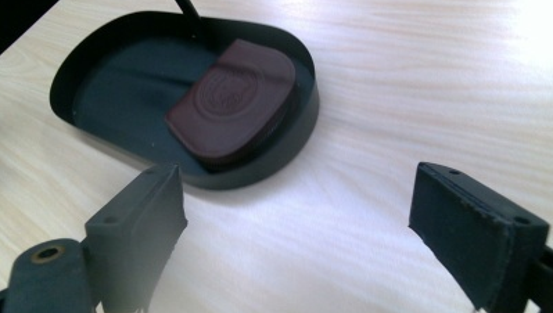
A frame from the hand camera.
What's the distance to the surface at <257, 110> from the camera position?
The camera is 22.7 cm from the surface at <257, 110>.
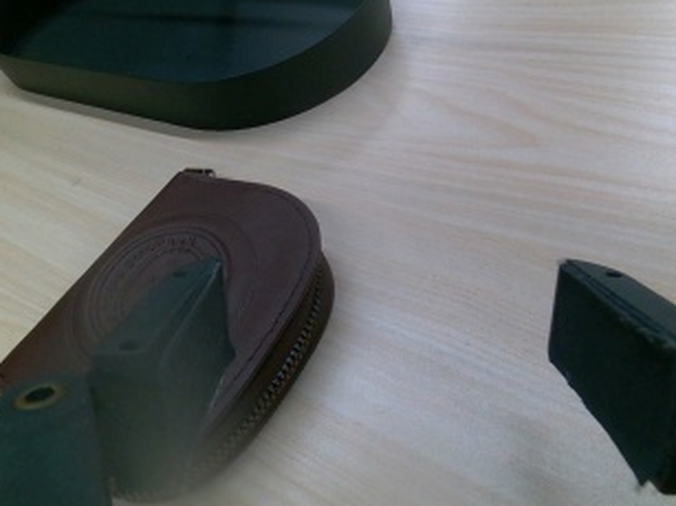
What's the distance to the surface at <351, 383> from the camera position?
The camera is 15.6 cm from the surface at <351, 383>.
